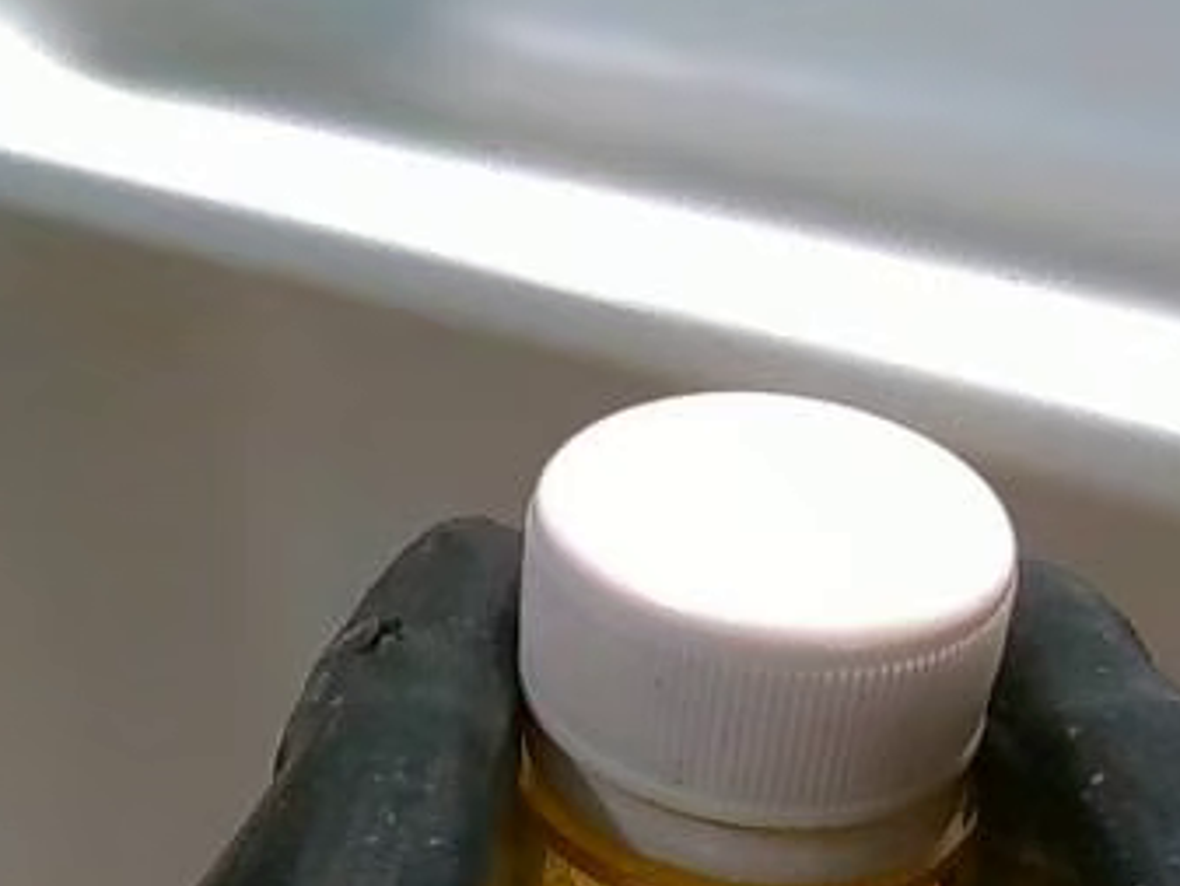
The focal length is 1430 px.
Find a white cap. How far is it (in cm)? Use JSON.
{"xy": [772, 579], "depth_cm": 7.3}
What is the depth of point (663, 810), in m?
0.076
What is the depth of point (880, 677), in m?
0.071
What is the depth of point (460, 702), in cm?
7.3
